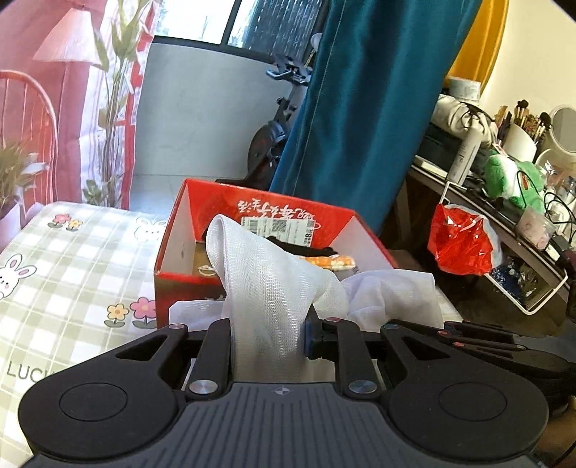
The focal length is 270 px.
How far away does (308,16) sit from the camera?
1.78 meters

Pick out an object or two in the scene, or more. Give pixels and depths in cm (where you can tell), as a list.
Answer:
- red plastic bag (460, 241): 45.5 cm
- exercise bike (274, 132): 166.8 cm
- white mesh cloth (274, 285)
- open red cardboard box (172, 249): 27.8 cm
- teal curtain (363, 107): 48.7 cm
- green checked rabbit-print sheet (71, 259): 32.7 cm

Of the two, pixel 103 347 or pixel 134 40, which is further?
pixel 134 40

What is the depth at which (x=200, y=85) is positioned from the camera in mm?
1641

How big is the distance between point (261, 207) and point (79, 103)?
0.52 m

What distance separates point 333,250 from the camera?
484mm

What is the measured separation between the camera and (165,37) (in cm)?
139.6

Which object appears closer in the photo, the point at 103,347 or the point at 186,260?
the point at 103,347

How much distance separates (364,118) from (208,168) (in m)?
1.75

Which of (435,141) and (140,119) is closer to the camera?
(435,141)

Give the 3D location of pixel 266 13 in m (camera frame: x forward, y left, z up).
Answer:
(1.625, 0.164, 1.772)

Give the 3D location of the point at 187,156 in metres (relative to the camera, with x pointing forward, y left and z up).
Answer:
(1.905, 0.760, 0.595)

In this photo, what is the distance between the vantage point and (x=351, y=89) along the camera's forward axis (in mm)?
470

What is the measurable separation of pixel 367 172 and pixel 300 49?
2015mm

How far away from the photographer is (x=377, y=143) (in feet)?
1.70

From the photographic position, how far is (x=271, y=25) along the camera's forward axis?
67.40 inches

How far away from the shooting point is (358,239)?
0.45 meters

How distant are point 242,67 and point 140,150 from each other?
3.152ft
